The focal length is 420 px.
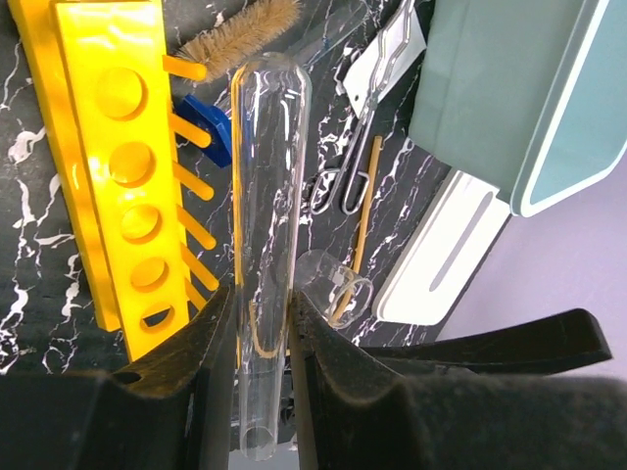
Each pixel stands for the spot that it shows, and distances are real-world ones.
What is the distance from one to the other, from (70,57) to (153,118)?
0.041 m

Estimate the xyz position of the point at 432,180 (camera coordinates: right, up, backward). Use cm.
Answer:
(14.7, 6.8, -54.8)

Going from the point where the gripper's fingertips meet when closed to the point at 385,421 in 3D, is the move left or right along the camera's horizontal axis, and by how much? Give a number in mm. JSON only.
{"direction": "right", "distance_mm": 24}

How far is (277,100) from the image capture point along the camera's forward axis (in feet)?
0.340

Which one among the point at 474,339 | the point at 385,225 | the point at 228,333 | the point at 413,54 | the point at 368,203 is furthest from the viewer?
the point at 385,225

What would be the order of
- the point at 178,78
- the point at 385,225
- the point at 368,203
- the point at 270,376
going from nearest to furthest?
the point at 270,376 < the point at 178,78 < the point at 368,203 < the point at 385,225

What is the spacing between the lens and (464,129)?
0.398 m

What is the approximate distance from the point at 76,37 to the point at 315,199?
28.7 cm

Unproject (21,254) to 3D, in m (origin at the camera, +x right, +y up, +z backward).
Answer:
(-0.189, -0.012, -0.254)

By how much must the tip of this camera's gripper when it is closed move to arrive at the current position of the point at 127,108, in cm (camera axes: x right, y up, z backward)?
(-6.2, 7.4, -2.8)

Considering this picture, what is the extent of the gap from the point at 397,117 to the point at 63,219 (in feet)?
1.071

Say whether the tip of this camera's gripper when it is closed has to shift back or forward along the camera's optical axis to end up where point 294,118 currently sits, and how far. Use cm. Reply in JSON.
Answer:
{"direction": "back", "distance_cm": 4.1}

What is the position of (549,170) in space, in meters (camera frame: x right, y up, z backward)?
(0.239, 0.065, -0.457)

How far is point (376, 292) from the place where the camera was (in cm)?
58.9

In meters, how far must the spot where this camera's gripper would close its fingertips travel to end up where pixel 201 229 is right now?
0.119

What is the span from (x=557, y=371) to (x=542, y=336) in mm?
16

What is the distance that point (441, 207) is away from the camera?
57.0cm

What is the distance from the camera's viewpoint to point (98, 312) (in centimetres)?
30.4

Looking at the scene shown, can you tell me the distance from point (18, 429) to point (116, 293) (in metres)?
0.201

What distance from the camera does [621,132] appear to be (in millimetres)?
473

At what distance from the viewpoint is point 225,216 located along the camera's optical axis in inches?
13.93

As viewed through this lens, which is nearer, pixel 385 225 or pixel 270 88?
pixel 270 88

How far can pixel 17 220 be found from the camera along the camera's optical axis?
0.244 metres

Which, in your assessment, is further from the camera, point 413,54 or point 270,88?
point 413,54

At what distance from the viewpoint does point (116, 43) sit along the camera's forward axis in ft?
0.518

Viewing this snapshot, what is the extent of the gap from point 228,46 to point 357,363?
0.244 meters

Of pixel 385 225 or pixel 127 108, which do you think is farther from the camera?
pixel 385 225
